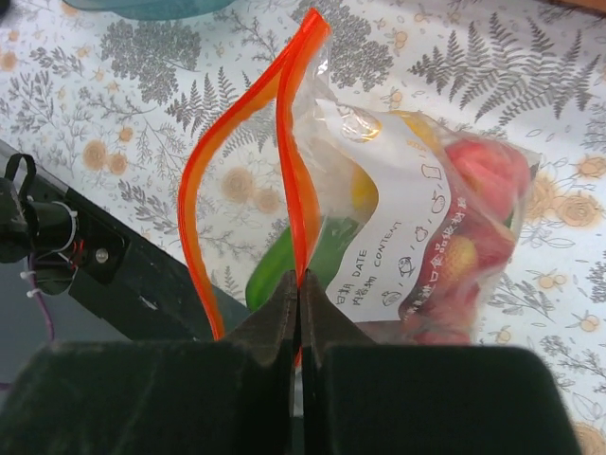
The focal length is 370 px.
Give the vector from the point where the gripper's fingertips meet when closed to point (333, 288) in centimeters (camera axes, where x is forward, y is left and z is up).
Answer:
(0.1, -1.4, -0.4)

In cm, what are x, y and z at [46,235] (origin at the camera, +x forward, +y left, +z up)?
(44.1, 30.7, -0.5)

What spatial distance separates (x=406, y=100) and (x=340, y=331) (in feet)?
1.087

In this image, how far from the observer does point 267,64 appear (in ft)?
1.345

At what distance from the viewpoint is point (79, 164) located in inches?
19.37

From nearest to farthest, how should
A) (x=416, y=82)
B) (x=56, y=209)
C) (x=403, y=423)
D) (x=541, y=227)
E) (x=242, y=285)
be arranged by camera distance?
(x=403, y=423)
(x=541, y=227)
(x=416, y=82)
(x=242, y=285)
(x=56, y=209)

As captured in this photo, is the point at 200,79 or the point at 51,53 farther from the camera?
the point at 51,53

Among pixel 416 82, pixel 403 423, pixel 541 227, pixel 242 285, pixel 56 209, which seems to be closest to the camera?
pixel 403 423

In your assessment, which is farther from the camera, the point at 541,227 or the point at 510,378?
the point at 541,227

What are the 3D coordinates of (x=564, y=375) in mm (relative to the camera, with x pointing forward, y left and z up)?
(322, -229, -126)

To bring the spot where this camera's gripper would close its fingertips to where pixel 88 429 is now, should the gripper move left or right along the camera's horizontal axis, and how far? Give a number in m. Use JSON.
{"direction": "left", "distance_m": 0.016}

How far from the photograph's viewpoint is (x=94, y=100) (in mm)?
486

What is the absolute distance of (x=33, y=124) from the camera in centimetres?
51.9

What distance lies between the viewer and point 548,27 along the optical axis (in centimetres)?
32.8

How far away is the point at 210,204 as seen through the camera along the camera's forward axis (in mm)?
430

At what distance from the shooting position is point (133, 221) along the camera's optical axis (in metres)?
0.463

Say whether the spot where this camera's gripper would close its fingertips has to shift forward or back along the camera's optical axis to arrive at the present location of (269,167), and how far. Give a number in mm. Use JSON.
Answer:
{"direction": "forward", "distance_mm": 259}

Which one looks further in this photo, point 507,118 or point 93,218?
point 93,218

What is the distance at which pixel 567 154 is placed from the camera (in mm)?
322

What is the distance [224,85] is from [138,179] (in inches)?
6.23

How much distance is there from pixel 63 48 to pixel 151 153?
0.213 m

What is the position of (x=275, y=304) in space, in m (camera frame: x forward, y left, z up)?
(0.104, 0.008, -0.020)

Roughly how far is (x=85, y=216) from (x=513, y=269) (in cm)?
49.8

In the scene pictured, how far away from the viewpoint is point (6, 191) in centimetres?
39.4

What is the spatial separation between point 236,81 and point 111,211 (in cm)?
23.0

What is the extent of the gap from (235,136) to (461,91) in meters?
0.240

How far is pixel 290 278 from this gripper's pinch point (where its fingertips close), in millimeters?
18
